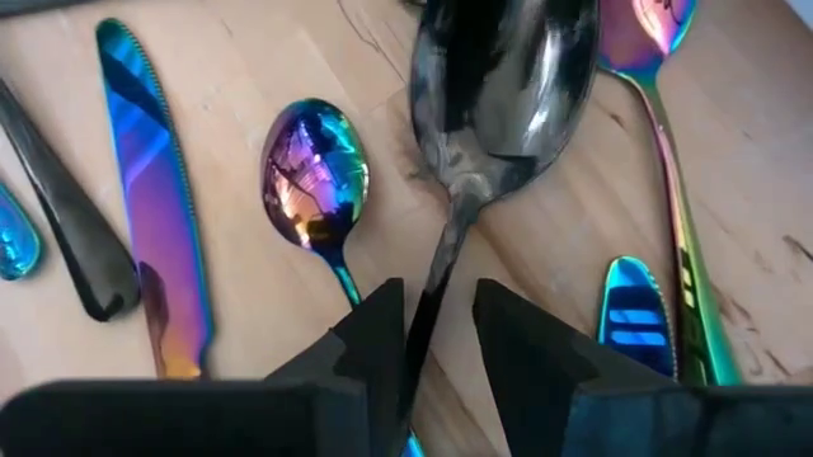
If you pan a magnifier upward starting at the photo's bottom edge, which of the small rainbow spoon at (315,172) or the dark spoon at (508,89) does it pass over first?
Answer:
the small rainbow spoon
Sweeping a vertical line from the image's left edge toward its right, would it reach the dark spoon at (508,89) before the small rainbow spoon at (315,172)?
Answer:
no
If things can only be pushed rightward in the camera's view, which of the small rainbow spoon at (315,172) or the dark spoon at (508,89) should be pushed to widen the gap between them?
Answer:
the dark spoon
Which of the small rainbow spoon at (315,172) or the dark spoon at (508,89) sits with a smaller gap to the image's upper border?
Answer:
the dark spoon
